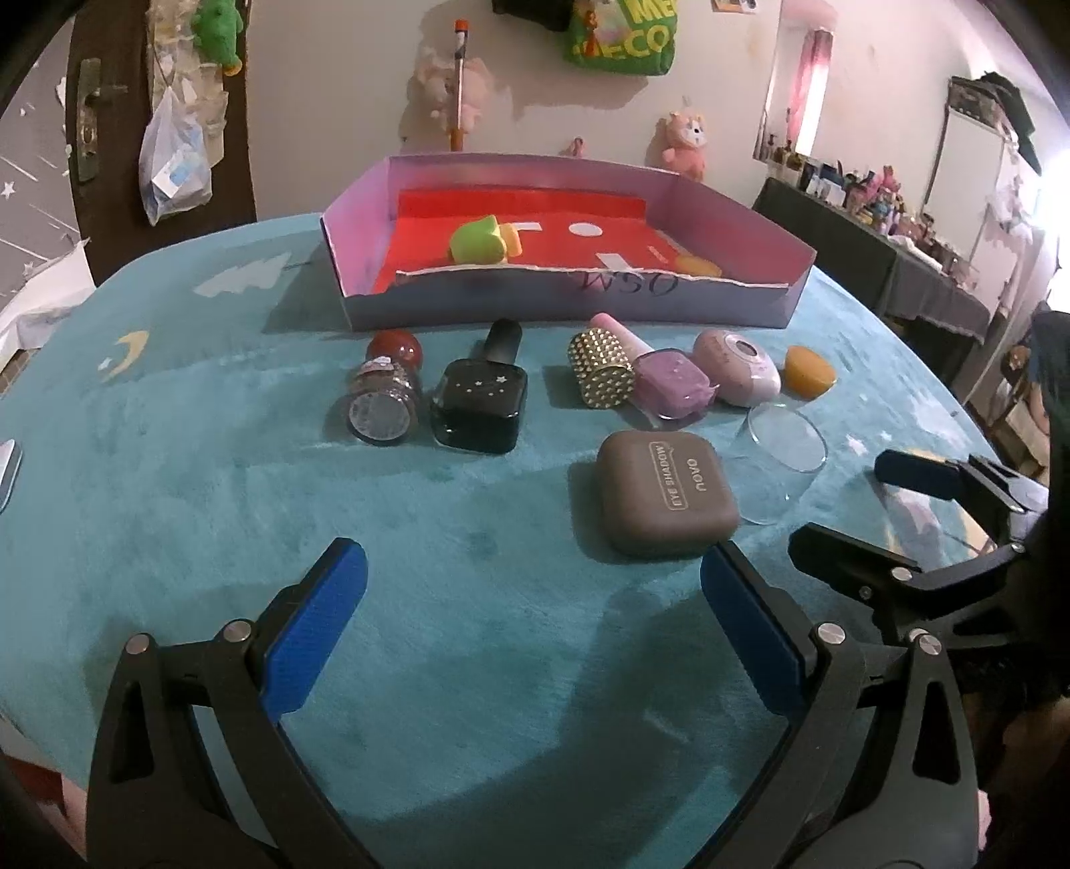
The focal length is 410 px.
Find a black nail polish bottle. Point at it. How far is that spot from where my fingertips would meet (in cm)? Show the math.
Where the fingertips would meet: pixel (530, 534), depth: about 13.1 cm
Black nail polish bottle: pixel (480, 401), depth: about 15.4 cm
Ahead = object depth - fingertip depth = 15.4 - 13.1 = 2.3 cm
Right of the fingertips: about -1.9 cm
Down from the fingertips: about -4.4 cm
Distance = sqrt(ahead^2 + right^2 + down^2) = sqrt(2.3^2 + (-1.9)^2 + (-4.4)^2) = 5.3 cm
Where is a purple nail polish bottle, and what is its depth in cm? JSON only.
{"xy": [669, 384], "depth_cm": 17.5}
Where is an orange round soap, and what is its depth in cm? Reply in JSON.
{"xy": [808, 371], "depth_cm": 20.4}
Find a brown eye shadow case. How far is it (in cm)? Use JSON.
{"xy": [666, 493], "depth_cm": 13.1}
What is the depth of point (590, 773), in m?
0.082
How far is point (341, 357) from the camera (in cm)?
19.6
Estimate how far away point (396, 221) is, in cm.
34.3
